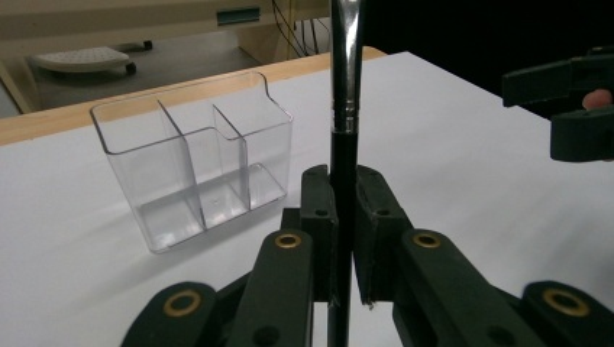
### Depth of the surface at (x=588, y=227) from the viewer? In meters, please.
0.301

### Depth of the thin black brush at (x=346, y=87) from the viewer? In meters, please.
0.073

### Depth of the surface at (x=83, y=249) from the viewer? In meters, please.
0.241

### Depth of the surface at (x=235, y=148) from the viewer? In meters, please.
0.225

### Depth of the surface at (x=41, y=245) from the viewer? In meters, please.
0.241

